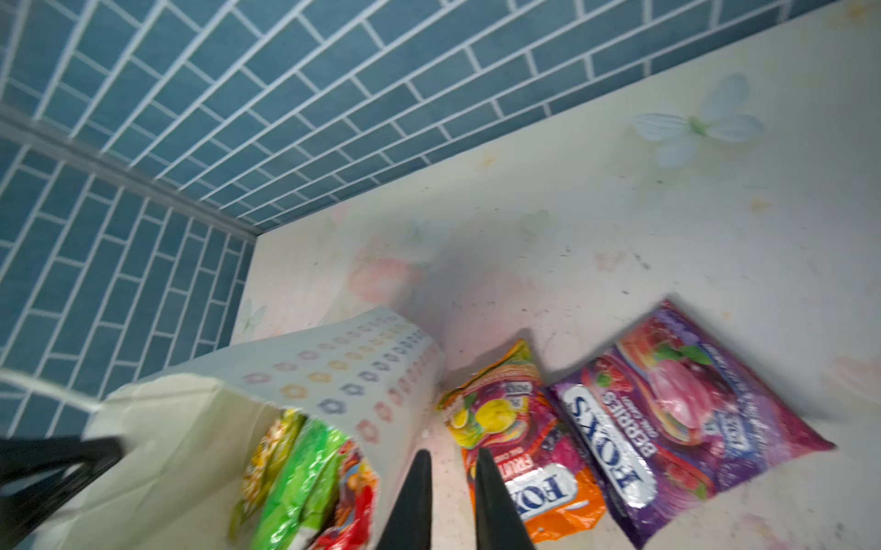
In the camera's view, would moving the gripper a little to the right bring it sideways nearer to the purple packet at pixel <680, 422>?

yes

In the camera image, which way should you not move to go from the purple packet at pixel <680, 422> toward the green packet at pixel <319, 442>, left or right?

right

